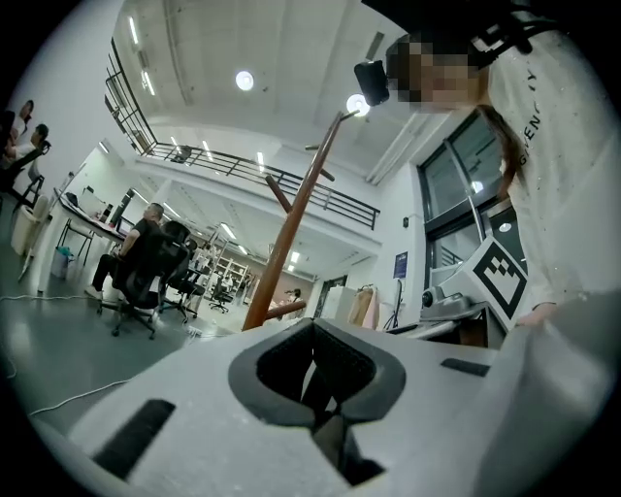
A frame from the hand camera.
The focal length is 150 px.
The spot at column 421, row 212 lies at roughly two hundred forty-two centimetres from the camera.
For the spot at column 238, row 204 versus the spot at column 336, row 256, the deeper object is the spot at column 336, row 256.
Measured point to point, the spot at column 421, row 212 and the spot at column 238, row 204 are three hundred eighty-nine centimetres apart.
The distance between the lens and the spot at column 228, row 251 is five hundred twenty-three centimetres.
